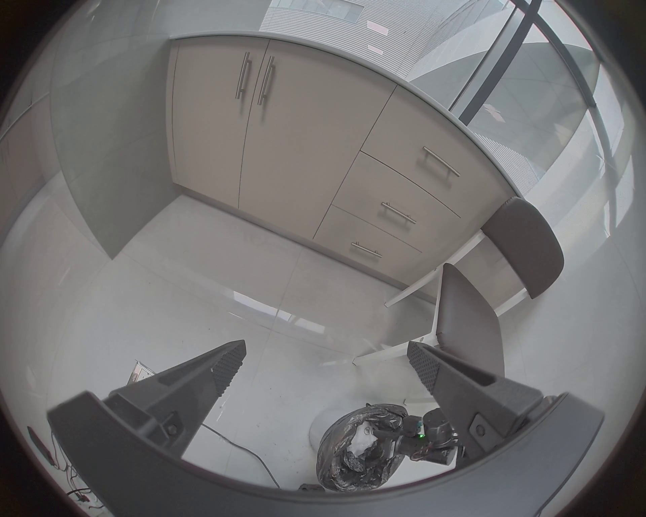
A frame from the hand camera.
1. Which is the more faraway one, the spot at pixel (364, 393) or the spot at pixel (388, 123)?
spot at pixel (364, 393)
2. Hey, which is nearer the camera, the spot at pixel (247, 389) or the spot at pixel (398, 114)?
spot at pixel (398, 114)
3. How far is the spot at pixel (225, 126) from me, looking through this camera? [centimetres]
45.8
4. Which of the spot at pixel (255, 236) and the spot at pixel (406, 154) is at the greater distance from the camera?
spot at pixel (255, 236)
